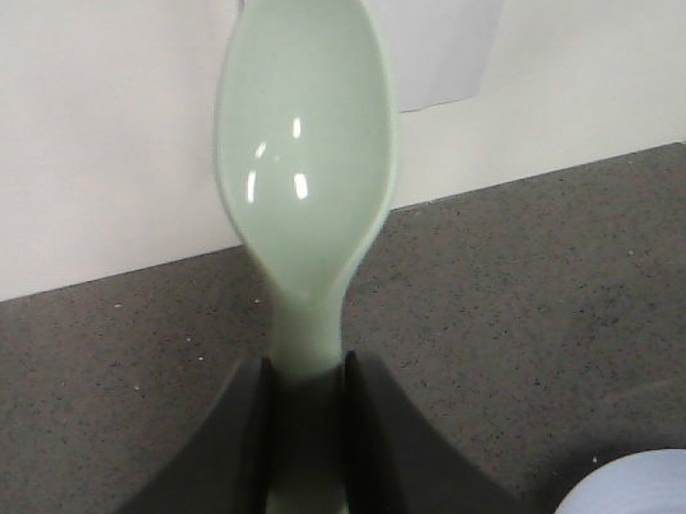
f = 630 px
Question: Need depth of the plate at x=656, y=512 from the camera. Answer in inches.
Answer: 16.3 in

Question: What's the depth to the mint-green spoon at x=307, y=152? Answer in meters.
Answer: 0.130 m

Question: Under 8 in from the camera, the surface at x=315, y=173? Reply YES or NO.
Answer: YES

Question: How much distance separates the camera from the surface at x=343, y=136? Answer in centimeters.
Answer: 13.1 cm

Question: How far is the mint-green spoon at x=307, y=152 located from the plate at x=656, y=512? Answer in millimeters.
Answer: 393 mm

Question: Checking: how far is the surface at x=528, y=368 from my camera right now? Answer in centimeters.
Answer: 49.2 cm

